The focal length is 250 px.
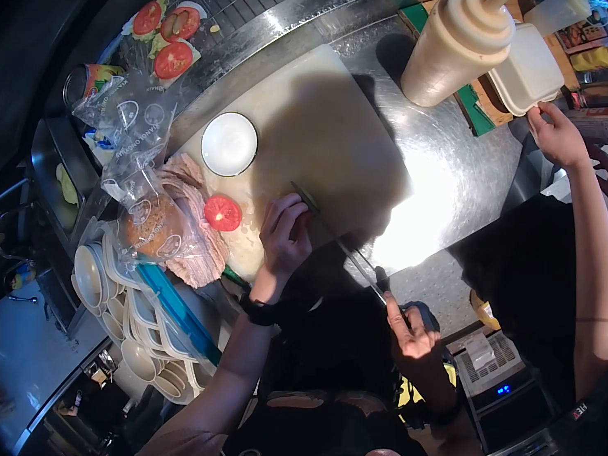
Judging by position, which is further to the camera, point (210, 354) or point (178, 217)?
point (210, 354)

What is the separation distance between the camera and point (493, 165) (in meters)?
0.32

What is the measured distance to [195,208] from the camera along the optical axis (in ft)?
1.24

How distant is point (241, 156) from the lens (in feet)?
1.24

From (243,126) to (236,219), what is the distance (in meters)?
0.15

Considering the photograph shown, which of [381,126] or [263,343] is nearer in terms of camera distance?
[381,126]

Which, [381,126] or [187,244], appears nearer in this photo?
[381,126]

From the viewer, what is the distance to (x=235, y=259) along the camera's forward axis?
17.20 inches

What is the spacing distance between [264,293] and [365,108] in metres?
0.32

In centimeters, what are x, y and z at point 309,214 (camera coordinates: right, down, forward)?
(0.8, -1.9, 35.7)

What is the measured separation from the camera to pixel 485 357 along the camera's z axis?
0.96 metres

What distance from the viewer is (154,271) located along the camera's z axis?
1.211ft

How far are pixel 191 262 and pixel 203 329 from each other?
0.413 ft

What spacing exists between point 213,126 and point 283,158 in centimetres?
12.7

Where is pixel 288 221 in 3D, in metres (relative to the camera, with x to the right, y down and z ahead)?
(-0.020, -0.009, 0.331)

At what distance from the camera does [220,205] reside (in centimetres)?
39.5

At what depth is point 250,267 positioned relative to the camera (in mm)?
436

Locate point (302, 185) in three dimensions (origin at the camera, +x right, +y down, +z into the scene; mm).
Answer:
(-3, -62, 370)

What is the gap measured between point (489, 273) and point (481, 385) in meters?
0.91

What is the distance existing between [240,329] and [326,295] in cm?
18.2

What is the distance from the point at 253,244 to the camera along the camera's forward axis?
0.42 m
